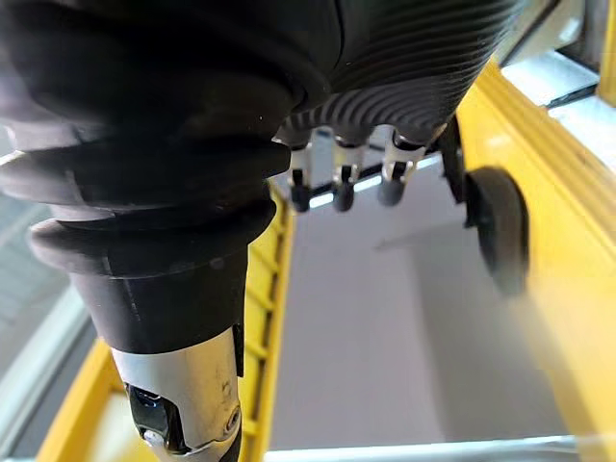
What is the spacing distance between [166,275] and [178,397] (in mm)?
40

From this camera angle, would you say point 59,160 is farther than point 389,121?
No

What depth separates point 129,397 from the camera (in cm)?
8.2

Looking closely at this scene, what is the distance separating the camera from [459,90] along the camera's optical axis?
0.301 ft

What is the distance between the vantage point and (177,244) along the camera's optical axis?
6.0cm

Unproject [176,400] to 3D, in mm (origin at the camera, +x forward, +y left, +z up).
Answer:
(80, 34, -43)

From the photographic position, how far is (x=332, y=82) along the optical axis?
0.250 ft

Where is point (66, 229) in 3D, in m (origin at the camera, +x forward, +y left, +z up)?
(0.059, 0.048, 0.003)

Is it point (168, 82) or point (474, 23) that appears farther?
point (474, 23)

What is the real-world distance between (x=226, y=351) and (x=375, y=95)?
0.089 m

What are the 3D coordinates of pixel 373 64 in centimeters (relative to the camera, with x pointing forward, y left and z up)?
(7.6, -1.9, 4.7)

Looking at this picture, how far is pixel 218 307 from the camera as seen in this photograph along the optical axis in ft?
0.245

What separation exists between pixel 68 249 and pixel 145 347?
0.096 feet

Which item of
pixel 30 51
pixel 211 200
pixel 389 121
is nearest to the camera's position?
pixel 30 51

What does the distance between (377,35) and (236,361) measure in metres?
0.094

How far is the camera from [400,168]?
16.3cm

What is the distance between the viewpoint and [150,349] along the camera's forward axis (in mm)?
72

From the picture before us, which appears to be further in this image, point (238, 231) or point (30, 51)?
point (238, 231)

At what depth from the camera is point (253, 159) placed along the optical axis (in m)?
0.062

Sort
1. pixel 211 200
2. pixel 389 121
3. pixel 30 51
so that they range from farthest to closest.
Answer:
pixel 389 121 → pixel 211 200 → pixel 30 51

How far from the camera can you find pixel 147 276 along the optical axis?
0.200 ft

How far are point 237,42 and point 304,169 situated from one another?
109 mm

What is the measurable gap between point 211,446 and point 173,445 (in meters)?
0.012
